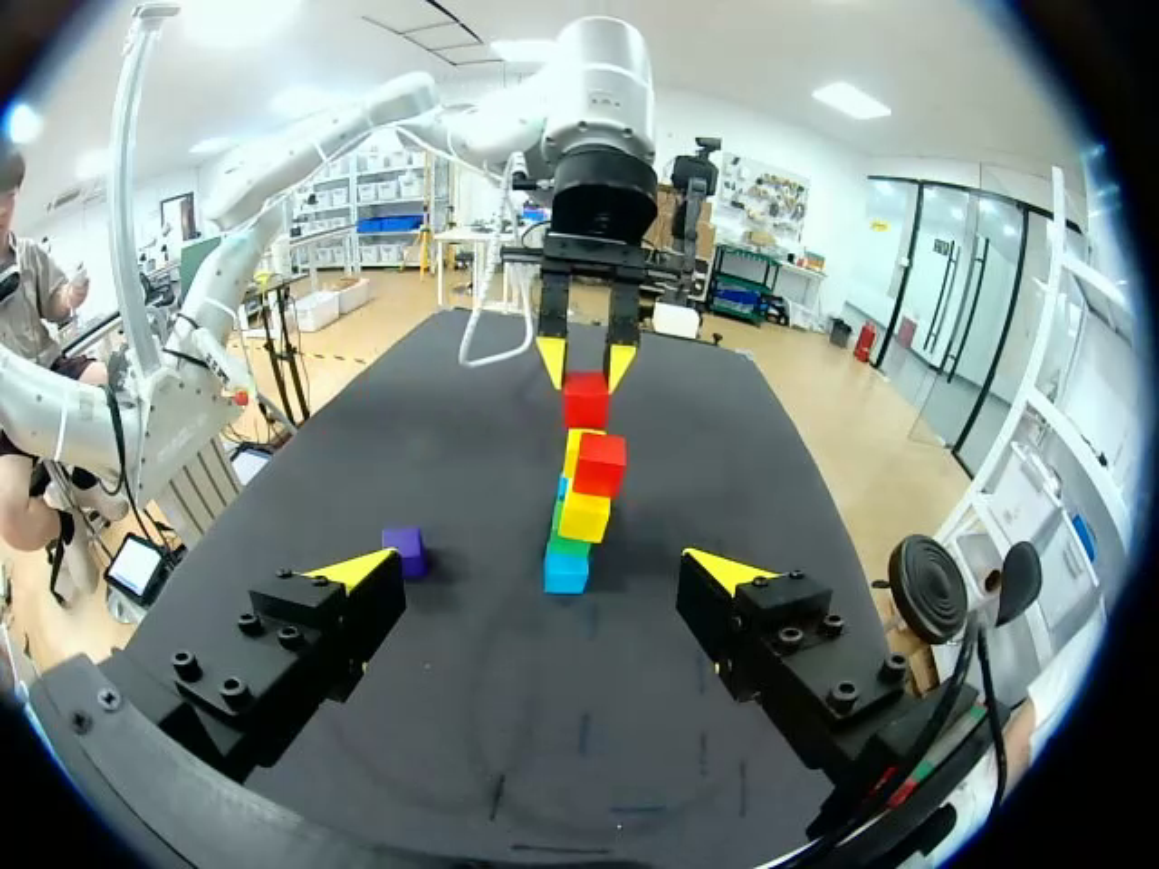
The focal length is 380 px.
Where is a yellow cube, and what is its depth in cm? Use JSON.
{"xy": [585, 516], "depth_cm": 24.4}
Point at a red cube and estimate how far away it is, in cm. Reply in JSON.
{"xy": [602, 462], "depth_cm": 23.5}
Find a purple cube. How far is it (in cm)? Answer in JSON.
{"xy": [395, 538], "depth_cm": 27.1}
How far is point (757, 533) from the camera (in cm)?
34.1
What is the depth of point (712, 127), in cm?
309.3
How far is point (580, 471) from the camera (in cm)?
24.0
